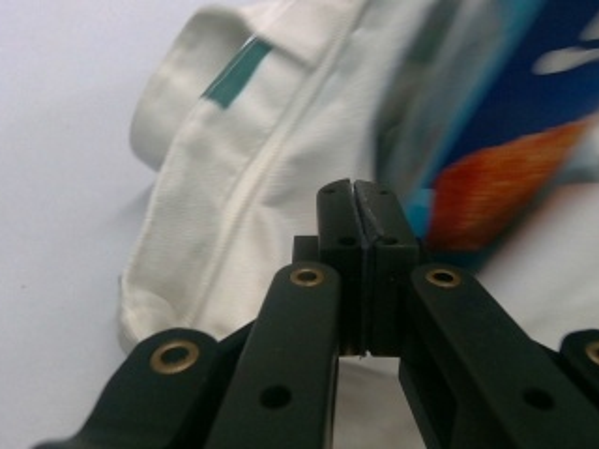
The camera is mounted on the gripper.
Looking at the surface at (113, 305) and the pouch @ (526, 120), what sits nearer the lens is the pouch @ (526, 120).
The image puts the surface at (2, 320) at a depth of 178 millimeters.
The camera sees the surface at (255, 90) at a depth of 143 millimeters.
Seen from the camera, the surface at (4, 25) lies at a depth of 274 millimeters.
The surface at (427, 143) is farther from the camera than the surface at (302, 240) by 22 millimeters.
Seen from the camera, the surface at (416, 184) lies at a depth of 122 millimeters.
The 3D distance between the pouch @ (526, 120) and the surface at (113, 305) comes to 177 millimeters.
